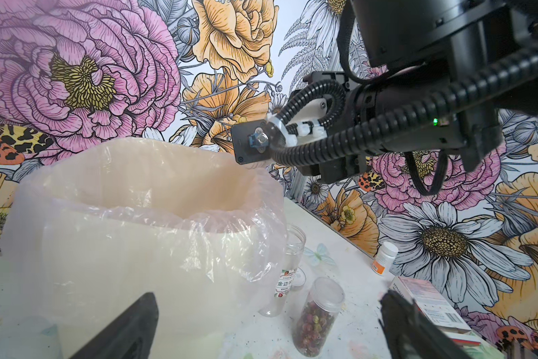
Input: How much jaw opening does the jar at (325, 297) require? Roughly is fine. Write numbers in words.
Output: two inches
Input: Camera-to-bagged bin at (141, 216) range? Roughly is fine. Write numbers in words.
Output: seven inches
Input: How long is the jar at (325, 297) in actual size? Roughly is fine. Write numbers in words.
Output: five inches
